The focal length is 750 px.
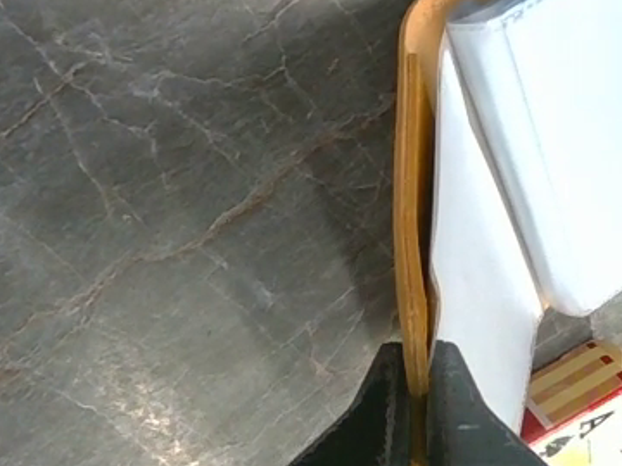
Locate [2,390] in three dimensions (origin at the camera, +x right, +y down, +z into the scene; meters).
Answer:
(-0.061, 0.032, 0.161)

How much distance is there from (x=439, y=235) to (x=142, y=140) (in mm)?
61

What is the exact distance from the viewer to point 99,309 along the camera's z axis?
0.520 ft

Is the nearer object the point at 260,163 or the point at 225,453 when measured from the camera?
the point at 260,163

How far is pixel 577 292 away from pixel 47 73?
0.424 feet

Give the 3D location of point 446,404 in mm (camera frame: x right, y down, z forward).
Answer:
(19, 24, 103)

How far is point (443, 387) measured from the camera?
0.110 m

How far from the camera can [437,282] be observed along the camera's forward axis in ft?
0.494

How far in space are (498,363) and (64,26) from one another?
12.0cm

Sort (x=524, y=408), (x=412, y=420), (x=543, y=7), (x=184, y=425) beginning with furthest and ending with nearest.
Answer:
(x=524, y=408) → (x=184, y=425) → (x=543, y=7) → (x=412, y=420)

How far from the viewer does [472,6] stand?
14.5 cm

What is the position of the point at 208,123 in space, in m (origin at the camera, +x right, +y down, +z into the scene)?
(-0.018, -0.020, 0.146)

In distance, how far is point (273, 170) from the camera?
0.511 feet

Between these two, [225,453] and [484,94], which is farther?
[225,453]

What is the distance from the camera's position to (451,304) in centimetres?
15.9

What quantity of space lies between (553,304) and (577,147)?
0.156ft

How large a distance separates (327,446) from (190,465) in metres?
0.109

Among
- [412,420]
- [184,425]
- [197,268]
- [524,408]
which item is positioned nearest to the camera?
[412,420]

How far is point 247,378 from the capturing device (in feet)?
0.601

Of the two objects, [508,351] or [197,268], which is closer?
[197,268]

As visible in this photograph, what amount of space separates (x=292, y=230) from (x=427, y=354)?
48mm

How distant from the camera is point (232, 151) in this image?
0.494 feet

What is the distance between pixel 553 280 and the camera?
18.1 cm
